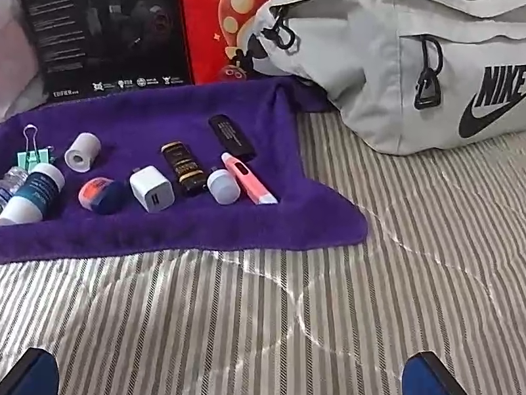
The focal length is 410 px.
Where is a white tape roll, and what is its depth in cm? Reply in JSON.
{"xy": [83, 151], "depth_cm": 37.7}
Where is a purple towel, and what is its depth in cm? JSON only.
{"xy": [157, 229], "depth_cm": 29.6}
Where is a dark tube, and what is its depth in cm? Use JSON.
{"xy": [182, 168], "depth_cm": 36.2}
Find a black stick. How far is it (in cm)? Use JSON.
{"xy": [230, 135], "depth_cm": 39.1}
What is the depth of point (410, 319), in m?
0.254
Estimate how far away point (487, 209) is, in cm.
31.5
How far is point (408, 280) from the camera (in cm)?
27.5
